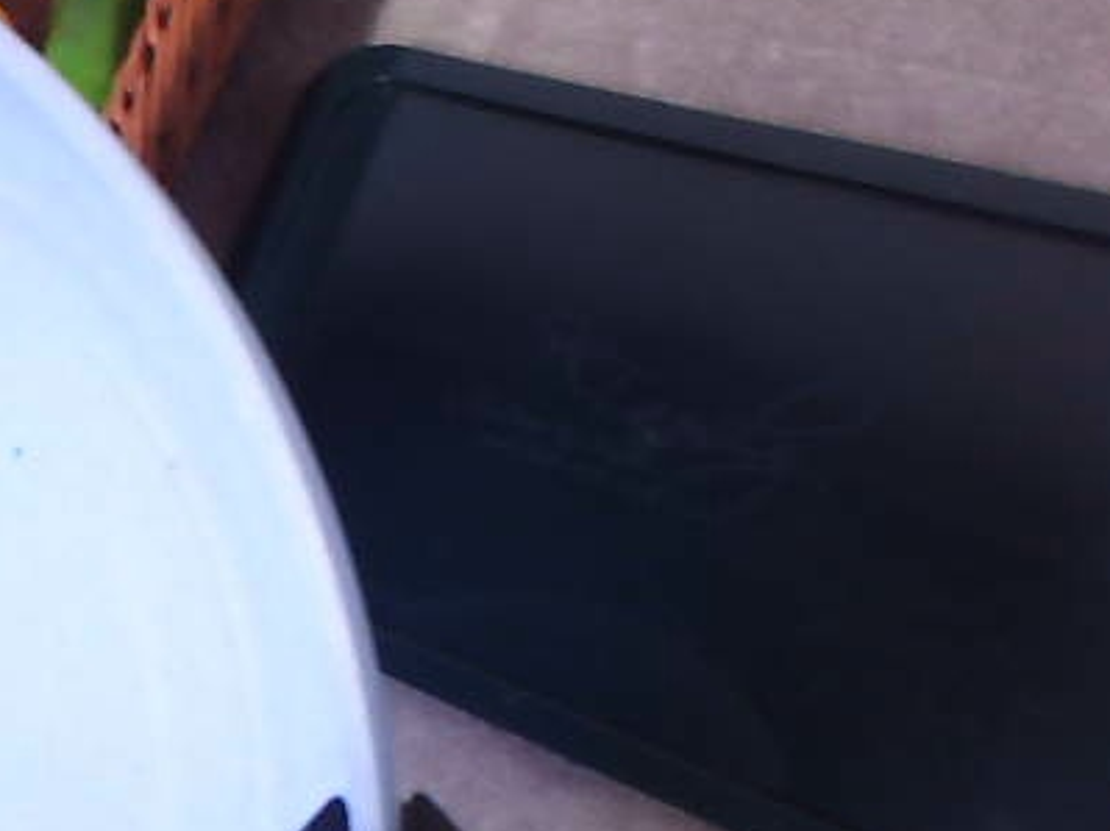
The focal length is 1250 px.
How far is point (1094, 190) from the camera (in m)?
0.284
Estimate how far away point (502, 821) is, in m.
0.301
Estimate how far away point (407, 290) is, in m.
0.342
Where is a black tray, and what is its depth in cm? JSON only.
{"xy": [785, 468], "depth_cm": 29.2}
